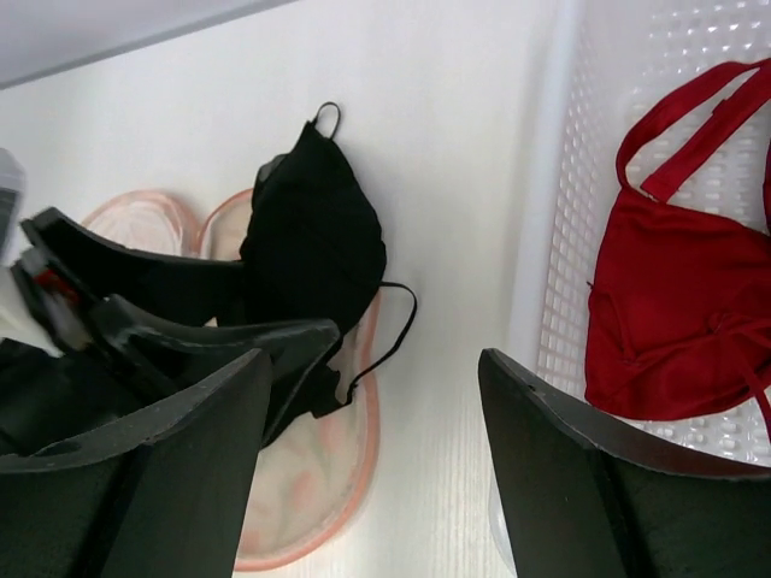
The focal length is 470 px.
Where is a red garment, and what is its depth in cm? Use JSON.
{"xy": [675, 301], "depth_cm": 27.4}
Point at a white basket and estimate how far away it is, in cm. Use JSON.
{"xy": [548, 241], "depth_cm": 23.6}
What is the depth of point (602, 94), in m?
0.297
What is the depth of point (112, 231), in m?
0.482
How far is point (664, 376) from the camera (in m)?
0.267
